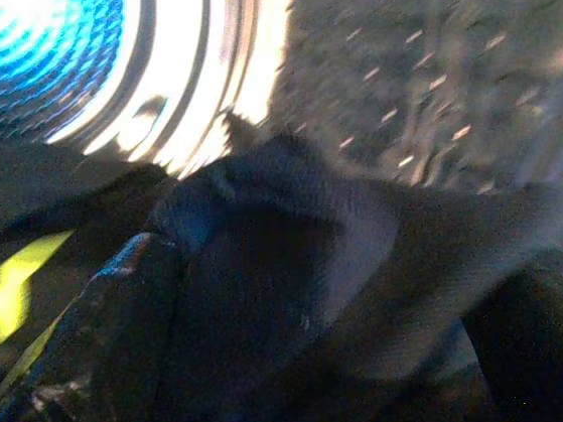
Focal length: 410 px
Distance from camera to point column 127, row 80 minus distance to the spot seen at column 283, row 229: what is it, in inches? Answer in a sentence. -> The extra depth of point column 127, row 80 over the spot seen at column 283, row 229 is 14.6 inches.
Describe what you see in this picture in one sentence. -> A blurry close-up shows dark fabric bunched in front of a grey metal surface with small bright marks, which looks like the inside of a washer or dryer drum, with bright curved rings and a blue ribbed area at the upper left.
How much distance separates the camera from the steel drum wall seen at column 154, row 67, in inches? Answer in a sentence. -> The distance between the lens and the steel drum wall seen at column 154, row 67 is 18.1 inches.
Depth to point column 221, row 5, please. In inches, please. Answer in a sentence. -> In camera coordinates, point column 221, row 5 has a depth of 17.6 inches.
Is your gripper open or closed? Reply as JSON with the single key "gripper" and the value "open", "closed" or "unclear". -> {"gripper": "unclear"}
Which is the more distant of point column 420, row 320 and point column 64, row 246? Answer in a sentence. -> Seen from the camera, of point column 420, row 320 and point column 64, row 246 the further one is point column 64, row 246.
